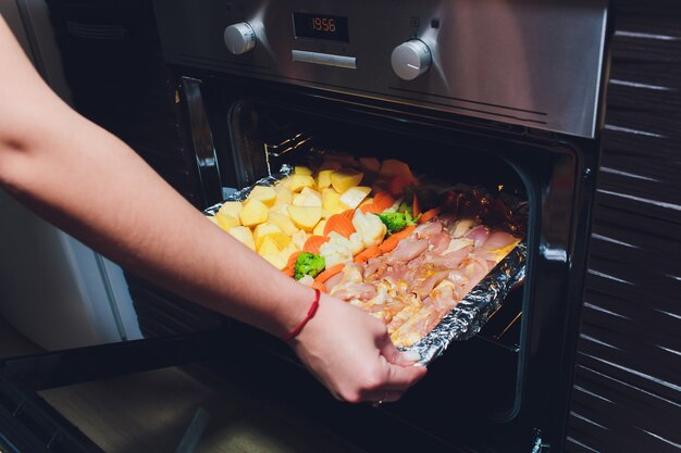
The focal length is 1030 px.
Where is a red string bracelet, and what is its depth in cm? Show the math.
Position in the image: (304, 319)
Edges: (287, 341), (320, 293)
Size in pixels = √((320 - 287)² + (341 - 293)²) = 58 px
Physical size ≈ 6.2 cm
Depth = focal length · physical size / size in pixels = 1030 · 6.2 / 58 = 110.1 cm
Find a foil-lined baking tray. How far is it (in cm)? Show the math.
Position in the image: (462, 312)
Edges: (230, 194), (493, 312)
Size in pixels = √((493 - 230)² + (312 - 194)²) = 288 px
Physical size ≈ 34.2 cm
Depth = focal length · physical size / size in pixels = 1030 · 34.2 / 288 = 122.3 cm
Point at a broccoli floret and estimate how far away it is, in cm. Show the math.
Position in the image: (396, 221)
Edges: (381, 221), (415, 222)
Size in pixels = √((415 - 381)² + (222 - 221)²) = 34 px
Physical size ≈ 4.8 cm
Depth = focal length · physical size / size in pixels = 1030 · 4.8 / 34 = 145.4 cm
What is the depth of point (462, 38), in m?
1.127
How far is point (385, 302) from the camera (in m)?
1.301
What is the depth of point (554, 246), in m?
1.178
